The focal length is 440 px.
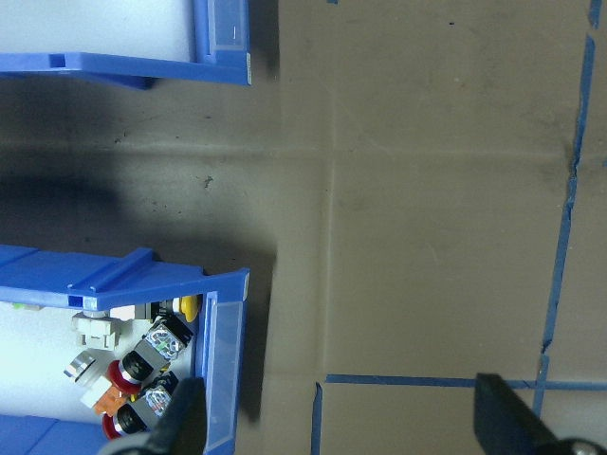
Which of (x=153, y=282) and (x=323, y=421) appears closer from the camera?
(x=153, y=282)

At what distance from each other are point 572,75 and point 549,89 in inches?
0.91

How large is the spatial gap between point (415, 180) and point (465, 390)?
0.232 m

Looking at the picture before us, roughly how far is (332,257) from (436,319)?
126 mm

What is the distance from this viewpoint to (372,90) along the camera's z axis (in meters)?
0.404

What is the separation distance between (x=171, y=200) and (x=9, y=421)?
29.6 cm

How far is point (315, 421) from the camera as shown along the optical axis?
47.6 centimetres

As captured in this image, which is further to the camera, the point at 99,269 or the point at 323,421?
the point at 323,421

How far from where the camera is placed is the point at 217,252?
17.25 inches

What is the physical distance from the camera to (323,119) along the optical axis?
1.344ft

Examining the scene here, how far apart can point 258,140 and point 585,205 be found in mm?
321

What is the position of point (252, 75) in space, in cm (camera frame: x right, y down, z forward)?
(-5.0, -13.9, 40.3)

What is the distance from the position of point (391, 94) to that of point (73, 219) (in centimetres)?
33.1

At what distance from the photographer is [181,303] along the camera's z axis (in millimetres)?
400

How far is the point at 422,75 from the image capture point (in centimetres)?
40.0

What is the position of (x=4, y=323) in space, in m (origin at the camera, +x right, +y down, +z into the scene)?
(-0.310, 0.099, 0.447)

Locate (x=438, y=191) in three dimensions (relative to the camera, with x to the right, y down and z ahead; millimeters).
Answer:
(126, -35, 422)

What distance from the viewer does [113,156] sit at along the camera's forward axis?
420 mm

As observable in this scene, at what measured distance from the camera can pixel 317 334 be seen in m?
0.455

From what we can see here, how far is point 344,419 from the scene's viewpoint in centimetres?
47.5
